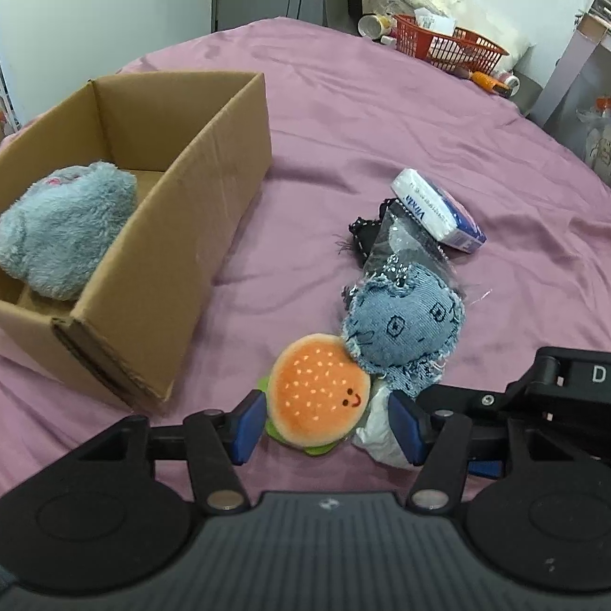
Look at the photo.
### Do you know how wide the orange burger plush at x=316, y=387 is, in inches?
1.8 inches

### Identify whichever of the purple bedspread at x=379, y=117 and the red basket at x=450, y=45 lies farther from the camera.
the red basket

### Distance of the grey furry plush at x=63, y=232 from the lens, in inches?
5.7 inches

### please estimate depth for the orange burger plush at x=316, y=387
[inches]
6.1 inches

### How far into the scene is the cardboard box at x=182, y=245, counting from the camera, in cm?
14.0 centimeters

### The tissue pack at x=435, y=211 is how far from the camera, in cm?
19.1 centimeters

